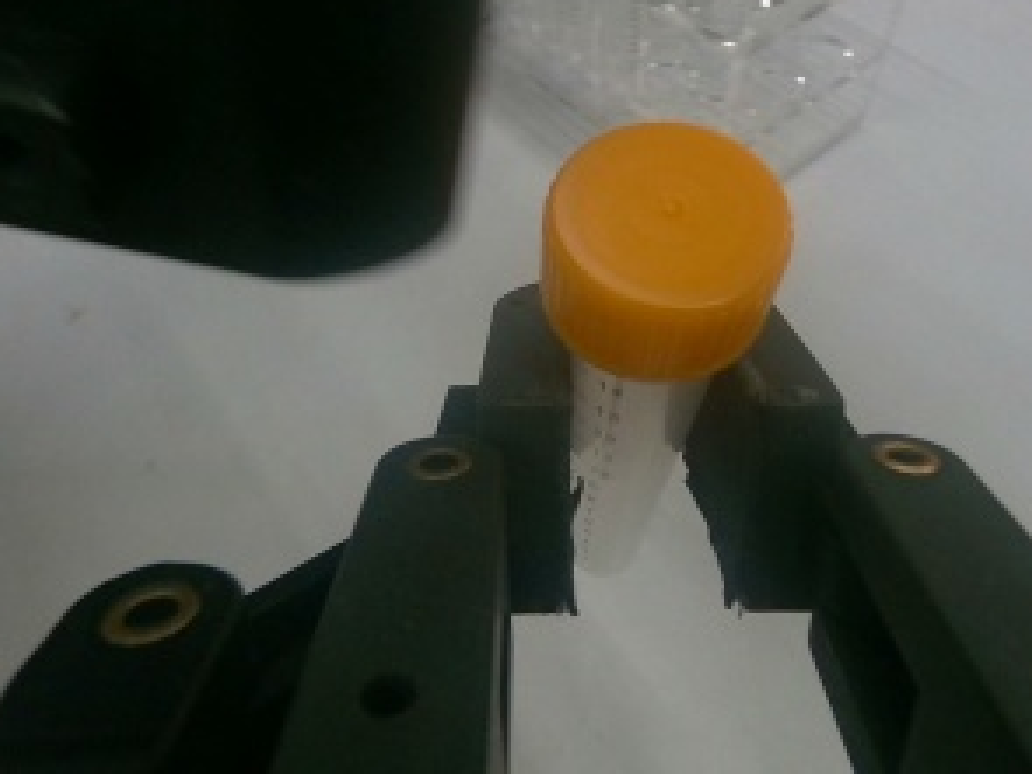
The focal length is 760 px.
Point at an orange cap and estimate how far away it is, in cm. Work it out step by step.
Position in the image: (669, 211)
Edges: (666, 124), (666, 379)
Size in the image = 379 - 124 = 255 px
Actual size ≈ 2.5 cm
Distance from the camera = focal length × actual size / size in the image = 760 × 2.5 / 255 = 7.5 cm
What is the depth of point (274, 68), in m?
0.050
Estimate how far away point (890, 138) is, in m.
0.284
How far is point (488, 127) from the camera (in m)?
0.295
